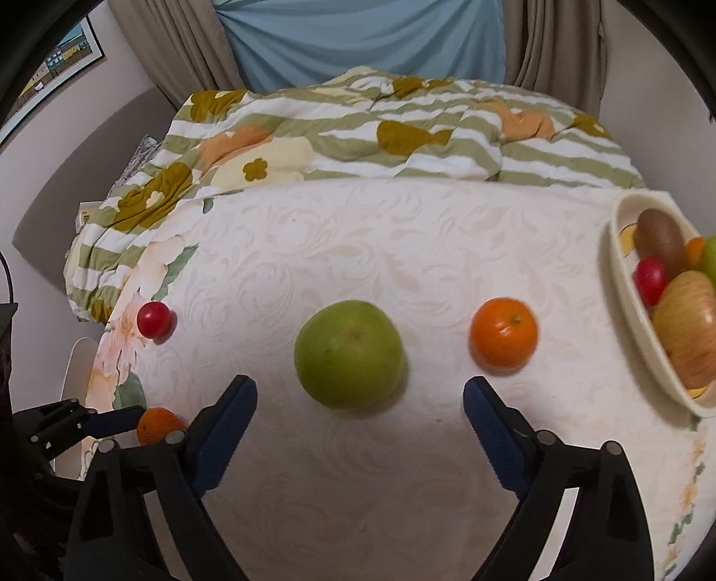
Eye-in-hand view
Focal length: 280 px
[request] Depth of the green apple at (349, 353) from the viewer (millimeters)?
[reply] 108
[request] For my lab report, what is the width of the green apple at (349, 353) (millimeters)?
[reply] 48
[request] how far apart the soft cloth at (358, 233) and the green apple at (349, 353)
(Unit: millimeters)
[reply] 114
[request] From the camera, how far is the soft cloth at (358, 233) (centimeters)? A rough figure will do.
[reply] 20
